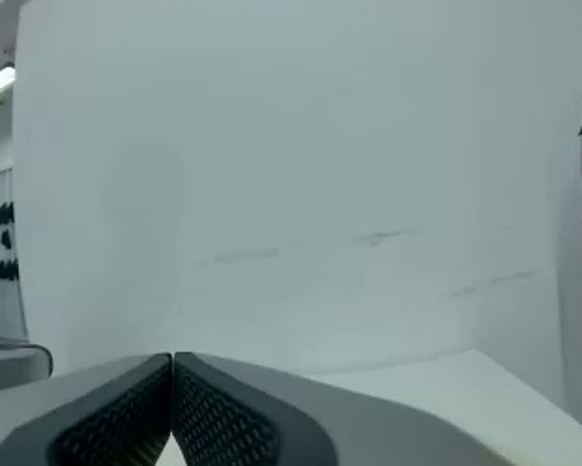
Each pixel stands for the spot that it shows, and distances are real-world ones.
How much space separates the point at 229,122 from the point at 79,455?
651 mm

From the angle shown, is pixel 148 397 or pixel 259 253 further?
pixel 259 253

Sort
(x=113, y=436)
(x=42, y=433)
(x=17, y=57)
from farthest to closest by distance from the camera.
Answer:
(x=17, y=57) → (x=113, y=436) → (x=42, y=433)

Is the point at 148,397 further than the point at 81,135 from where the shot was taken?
No

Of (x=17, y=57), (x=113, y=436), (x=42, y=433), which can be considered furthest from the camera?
(x=17, y=57)

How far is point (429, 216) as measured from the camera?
2.092 feet

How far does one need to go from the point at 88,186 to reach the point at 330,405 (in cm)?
75.8

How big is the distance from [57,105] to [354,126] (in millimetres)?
822

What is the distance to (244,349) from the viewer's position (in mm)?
621

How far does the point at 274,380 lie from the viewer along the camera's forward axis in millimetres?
85

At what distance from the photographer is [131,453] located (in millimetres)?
67

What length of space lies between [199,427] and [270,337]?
1.857 ft

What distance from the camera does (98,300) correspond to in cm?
60.1

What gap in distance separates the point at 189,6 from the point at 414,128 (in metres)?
0.645

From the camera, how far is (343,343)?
63.3cm

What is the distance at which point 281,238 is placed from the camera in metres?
0.623

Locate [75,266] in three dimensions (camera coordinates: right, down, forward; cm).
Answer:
(-55.3, 10.3, 59.6)

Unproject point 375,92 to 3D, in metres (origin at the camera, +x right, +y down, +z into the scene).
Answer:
(0.205, -0.307, 0.628)

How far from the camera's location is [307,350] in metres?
0.628

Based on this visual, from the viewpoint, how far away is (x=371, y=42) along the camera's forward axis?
2.054 feet

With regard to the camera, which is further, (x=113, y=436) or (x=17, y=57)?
(x=17, y=57)

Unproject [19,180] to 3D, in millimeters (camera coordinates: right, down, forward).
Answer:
(-804, -155, 579)

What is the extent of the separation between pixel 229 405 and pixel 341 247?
22.43 inches
